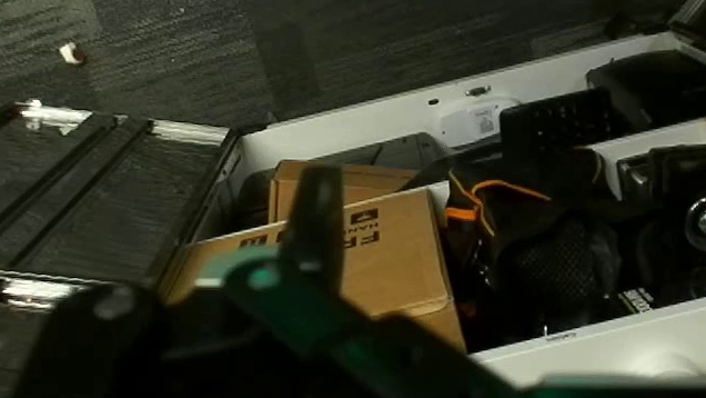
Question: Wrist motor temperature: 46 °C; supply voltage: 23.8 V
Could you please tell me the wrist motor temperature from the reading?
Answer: It is 46 °C.

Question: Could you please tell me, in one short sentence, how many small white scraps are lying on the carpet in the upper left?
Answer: There is one small white scrap.

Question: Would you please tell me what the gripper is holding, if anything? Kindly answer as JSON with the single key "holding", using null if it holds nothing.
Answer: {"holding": null}

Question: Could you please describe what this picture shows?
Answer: A blurry green and black gripper is in front of an open white container on a dark carpet, with brown cardboard boxes and various black items inside the container.

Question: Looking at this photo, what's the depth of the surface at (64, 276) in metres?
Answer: 0.926

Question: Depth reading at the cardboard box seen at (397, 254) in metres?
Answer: 0.912

